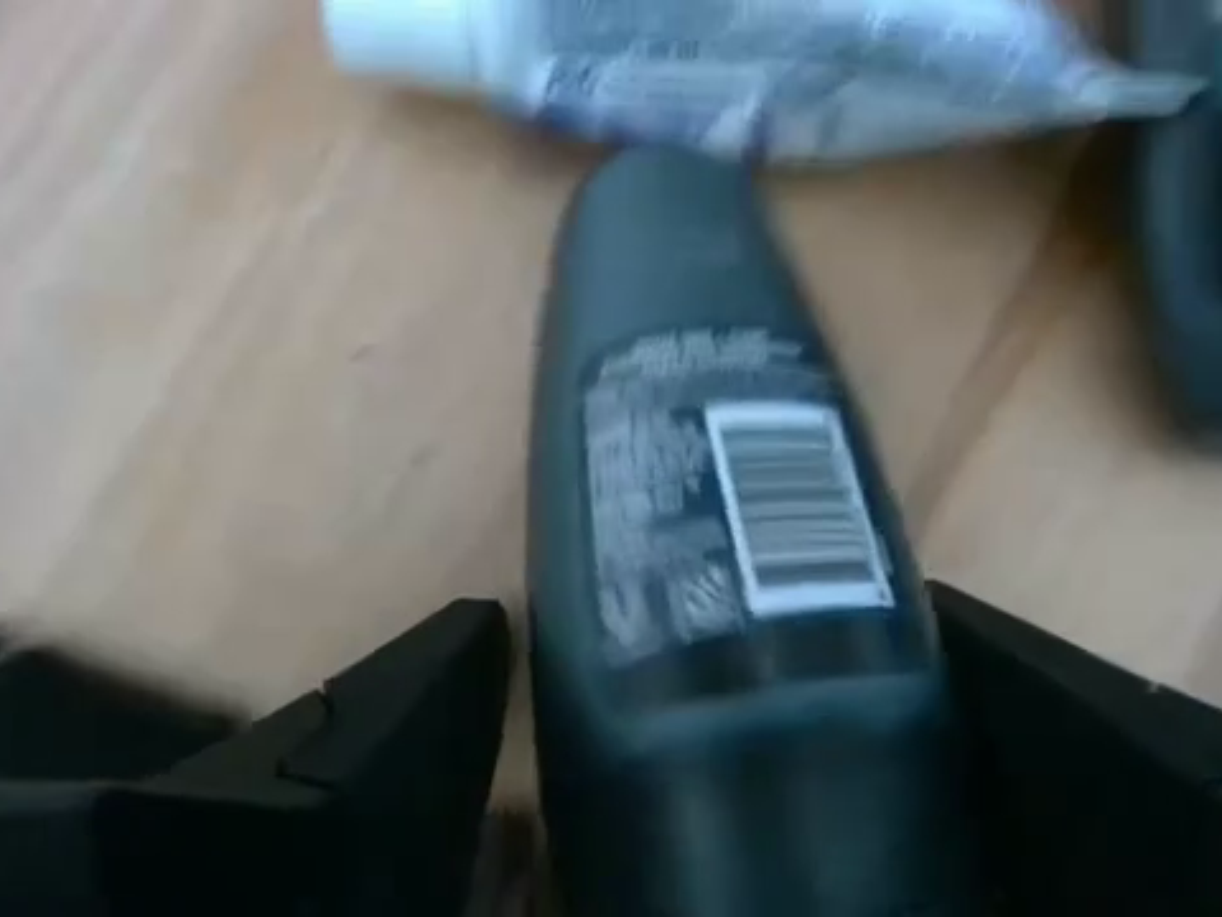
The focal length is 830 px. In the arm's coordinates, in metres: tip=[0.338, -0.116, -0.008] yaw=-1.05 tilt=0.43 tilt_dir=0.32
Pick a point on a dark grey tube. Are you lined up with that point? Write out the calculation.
Dark grey tube: pixel (721, 510)
Going straight down, the gripper lands at: (702, 612)
Error right in the image ≈ -0.005 m (measured in the arm's xy plane; from this camera angle, the point appears right of the landing spot)
Error up in the image ≈ 0.013 m
Image right, in the arm's axes = (cos(yaw), sin(yaw)) = (cos(-1.05), sin(-1.05)) = (0.498, -0.867)
Image up, in the arm's axes = (-sin(yaw), cos(yaw)) = (0.867, 0.498)
Move = error right · image right + error up · image up = -0.005 · (0.498, -0.867) + 0.013 · (0.867, 0.498) = (0.009, 0.011) m
New position = tip + move = (0.338, -0.116) + (0.009, 0.011) = (0.347, -0.105) m
Length of the move = √(0.009² + 0.011²) = 0.014 m
Lined up (within 0.02 m)? 0.014 < 0.02, so yes
